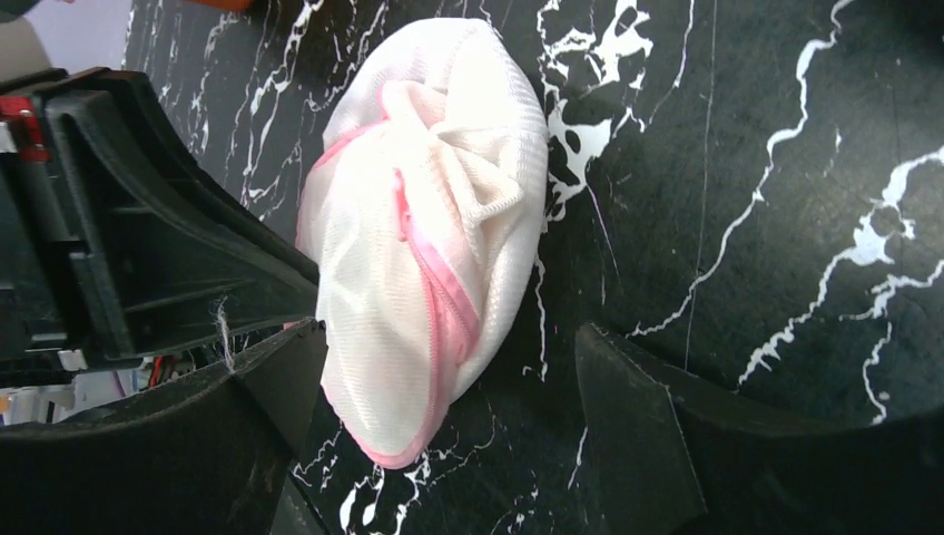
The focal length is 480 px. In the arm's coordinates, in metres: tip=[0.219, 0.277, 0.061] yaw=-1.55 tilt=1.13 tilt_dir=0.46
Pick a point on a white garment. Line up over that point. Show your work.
White garment: at (421, 212)
Spot straight below the gripper: (480, 328)
Offset right in the picture ~ -0.005 m
Offset up in the picture ~ 0.036 m
Picture right, in the arm's axes = (cos(yaw), sin(yaw)) = (cos(-1.55), sin(-1.55)) = (0.021, -1.000)
Picture up, in the arm's axes = (-sin(yaw), cos(yaw)) = (1.000, 0.021)
Move = offset right * picture right + offset up * picture up = -0.005 * (0.021, -1.000) + 0.036 * (1.000, 0.021) = (0.036, 0.006) m
New position = tip + move = (0.219, 0.277) + (0.036, 0.006) = (0.255, 0.283) m
Length of the move = sqrt(0.036**2 + 0.006**2) = 0.036 m
Lined up before the move (within 0.02 m)? 0.036 >= 0.02, so no
